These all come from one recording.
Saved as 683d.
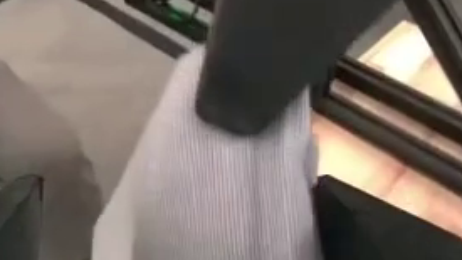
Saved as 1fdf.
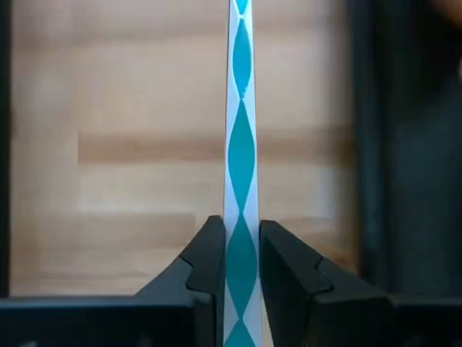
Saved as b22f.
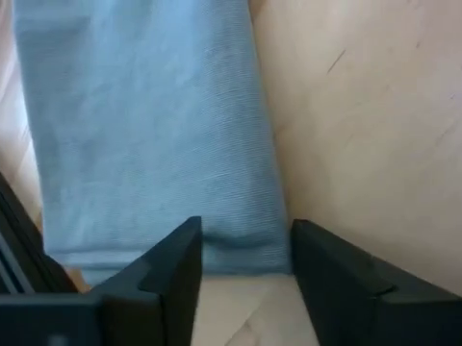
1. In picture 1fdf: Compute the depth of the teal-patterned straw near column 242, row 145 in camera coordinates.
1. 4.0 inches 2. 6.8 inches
1
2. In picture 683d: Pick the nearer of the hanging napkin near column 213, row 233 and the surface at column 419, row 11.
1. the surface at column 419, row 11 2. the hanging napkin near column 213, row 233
2
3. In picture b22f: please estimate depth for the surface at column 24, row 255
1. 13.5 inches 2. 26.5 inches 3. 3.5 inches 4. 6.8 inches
4
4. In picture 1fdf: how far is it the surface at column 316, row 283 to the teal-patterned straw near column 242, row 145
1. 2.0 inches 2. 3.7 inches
1
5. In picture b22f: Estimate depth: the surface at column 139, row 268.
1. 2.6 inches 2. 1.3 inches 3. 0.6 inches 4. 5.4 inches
1
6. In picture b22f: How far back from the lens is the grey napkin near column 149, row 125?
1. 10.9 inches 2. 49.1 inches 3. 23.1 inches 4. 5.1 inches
4
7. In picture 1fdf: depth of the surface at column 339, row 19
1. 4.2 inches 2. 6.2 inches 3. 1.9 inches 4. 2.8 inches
2
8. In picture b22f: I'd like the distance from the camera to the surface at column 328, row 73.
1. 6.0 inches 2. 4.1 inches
2
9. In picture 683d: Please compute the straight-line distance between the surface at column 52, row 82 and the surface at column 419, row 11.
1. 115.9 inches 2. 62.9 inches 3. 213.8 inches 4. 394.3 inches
2
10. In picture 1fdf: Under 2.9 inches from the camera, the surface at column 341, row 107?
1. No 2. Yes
1
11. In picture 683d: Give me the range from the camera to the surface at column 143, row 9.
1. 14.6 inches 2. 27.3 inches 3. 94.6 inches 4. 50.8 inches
2
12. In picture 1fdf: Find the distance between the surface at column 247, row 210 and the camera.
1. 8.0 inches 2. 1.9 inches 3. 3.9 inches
3
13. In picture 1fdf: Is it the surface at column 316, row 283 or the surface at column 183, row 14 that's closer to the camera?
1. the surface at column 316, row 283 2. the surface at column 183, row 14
1
